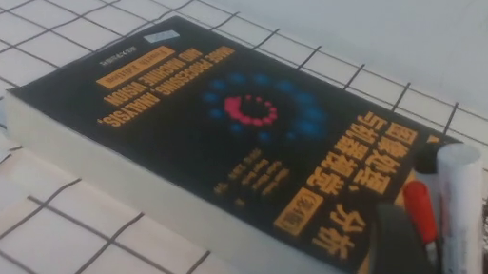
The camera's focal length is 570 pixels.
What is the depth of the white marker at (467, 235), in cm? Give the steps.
True size ≈ 1.5 cm
Opposite edges: (442, 237), (482, 235)
Size in the image = √((482 − 442)² + (237 − 235)²) = 40 px
Distance from the camera = focal length × true size ÷ size in the image = 570 × 1.5 ÷ 40 = 21.4 cm
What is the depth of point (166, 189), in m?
0.33
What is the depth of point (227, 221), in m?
0.31
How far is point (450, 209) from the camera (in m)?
0.20
